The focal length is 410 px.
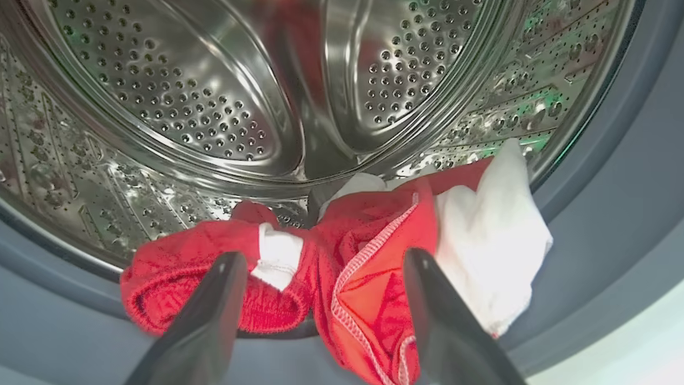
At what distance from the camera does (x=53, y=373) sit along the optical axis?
0.552 feet

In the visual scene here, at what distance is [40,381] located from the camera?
0.163m

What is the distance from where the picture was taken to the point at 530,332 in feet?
0.521

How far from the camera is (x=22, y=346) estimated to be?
6.63 inches

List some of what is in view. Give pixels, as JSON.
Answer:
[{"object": "clothes", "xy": [373, 281]}, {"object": "perforated steel drum", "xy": [165, 72]}]

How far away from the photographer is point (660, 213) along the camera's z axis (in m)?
0.120

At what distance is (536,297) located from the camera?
0.159 m
